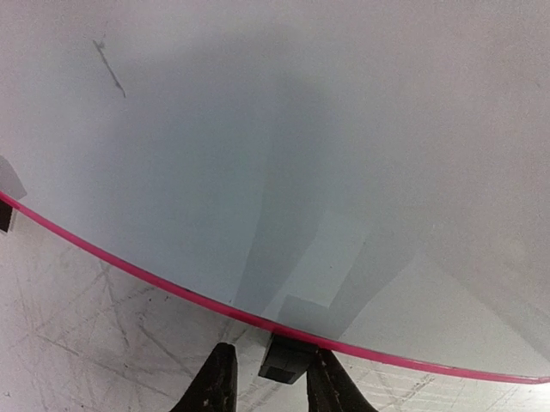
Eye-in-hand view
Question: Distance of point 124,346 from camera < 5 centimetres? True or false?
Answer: false

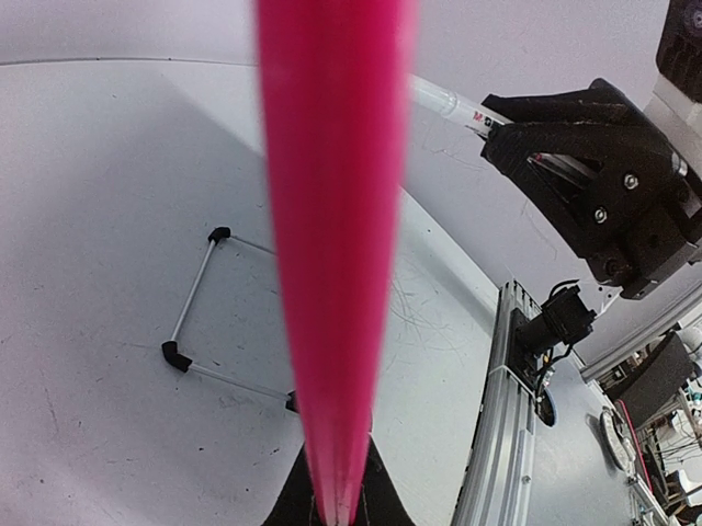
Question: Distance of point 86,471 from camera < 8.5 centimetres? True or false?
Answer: false

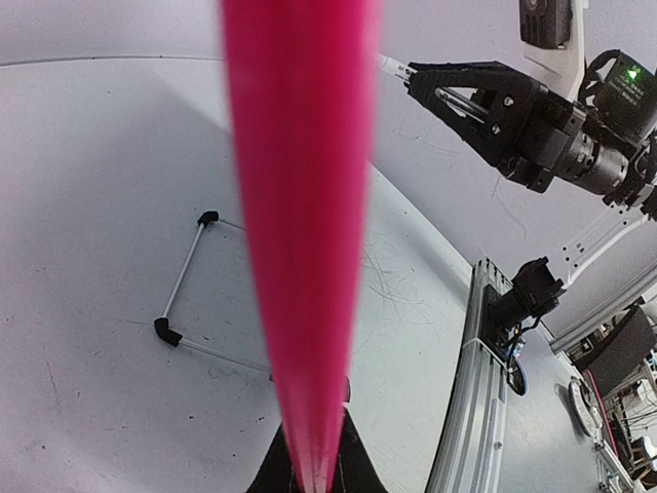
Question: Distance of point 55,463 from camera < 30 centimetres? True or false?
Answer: true

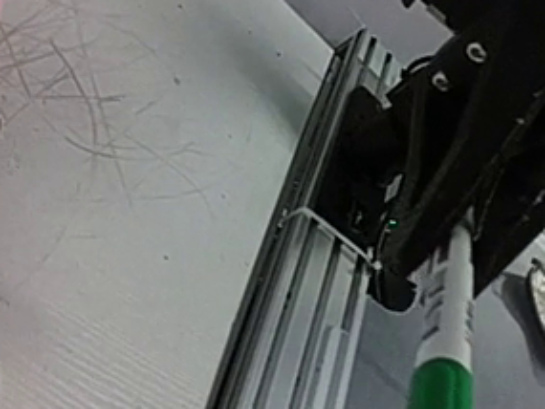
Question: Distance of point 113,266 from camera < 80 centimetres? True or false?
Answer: true

